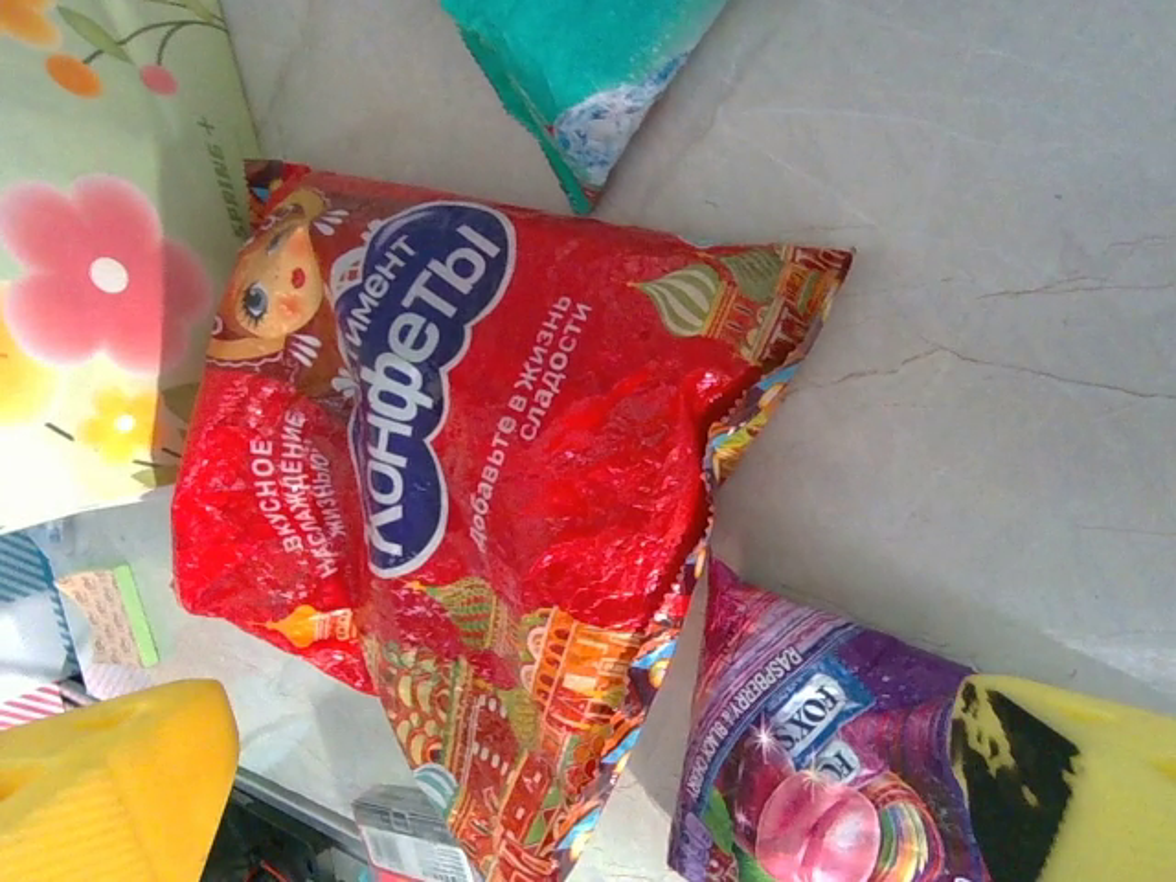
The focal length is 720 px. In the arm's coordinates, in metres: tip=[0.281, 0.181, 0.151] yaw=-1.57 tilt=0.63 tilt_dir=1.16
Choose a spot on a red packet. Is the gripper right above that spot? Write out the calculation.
Red packet: at (497, 460)
Spot straight below the gripper: (860, 474)
Offset right in the picture ≈ -0.082 m
Offset up in the picture ≈ 0.007 m
Picture right, in the arm's axes = (cos(yaw), sin(yaw)) = (cos(-1.57), sin(-1.57)) = (0.001, -1.000)
Picture up, in the arm's axes = (-sin(yaw), cos(yaw)) = (1.000, 0.001)
Move = offset right × picture right + offset up × picture up = -0.082 × (0.001, -1.000) + 0.007 × (1.000, 0.001) = (0.007, 0.082) m
Target = tip + move = (0.281, 0.181) + (0.007, 0.082) = (0.288, 0.263) m
Length of the move = √(0.007² + 0.082²) = 0.082 m
Lined up (within 0.02 m)? 0.082 ≥ 0.02, so no
